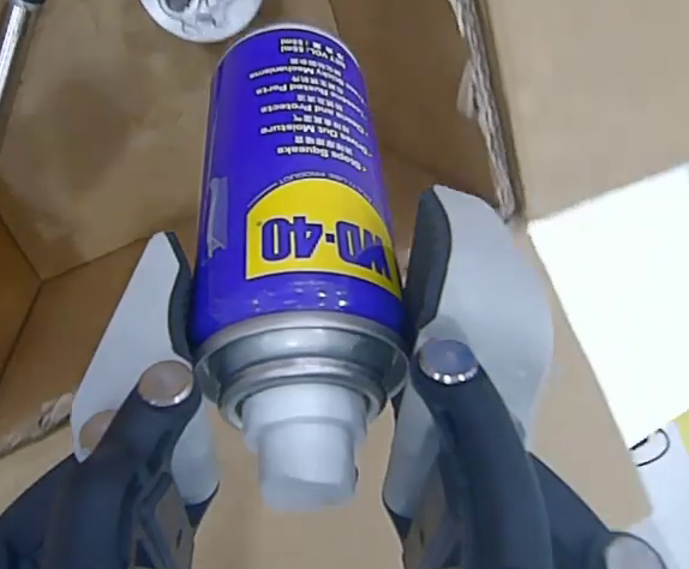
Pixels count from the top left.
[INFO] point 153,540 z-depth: 0.079 m
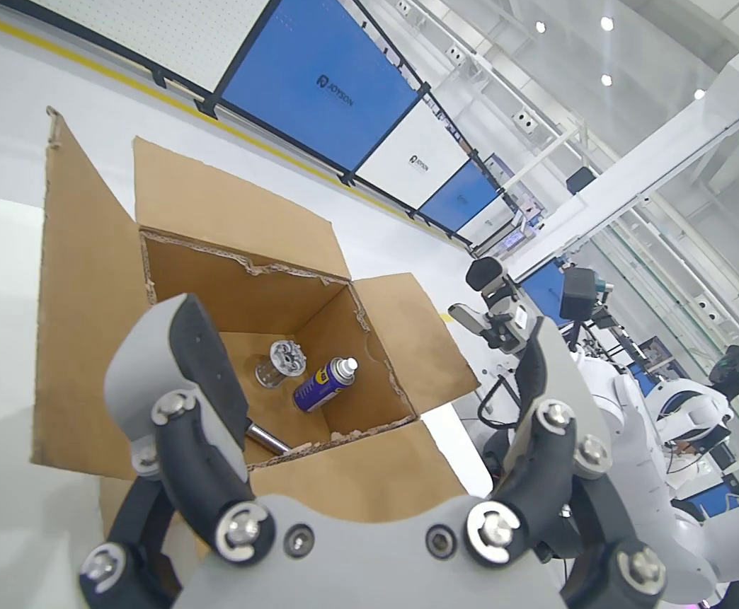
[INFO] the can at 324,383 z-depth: 0.481 m
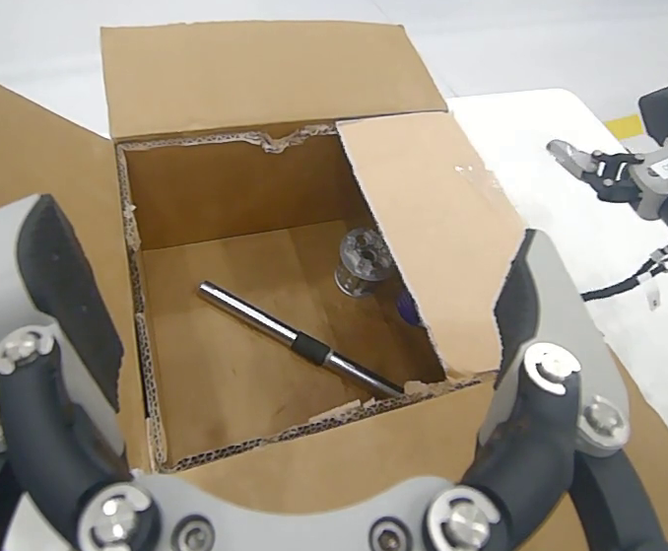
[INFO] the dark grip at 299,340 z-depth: 0.444 m
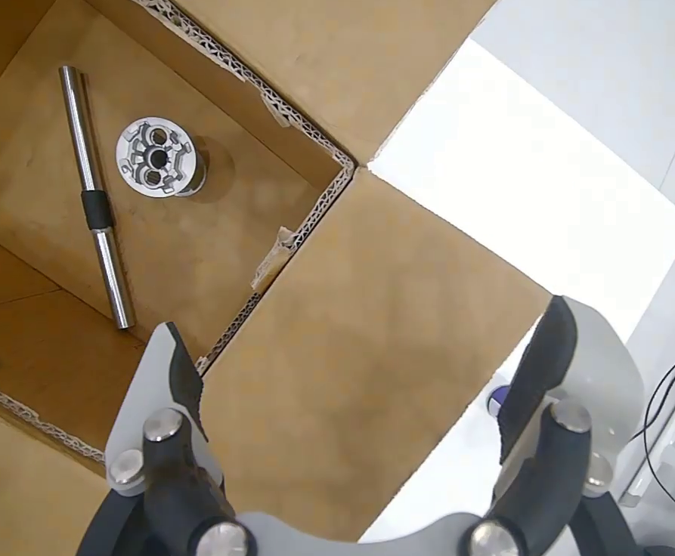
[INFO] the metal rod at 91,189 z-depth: 0.327 m
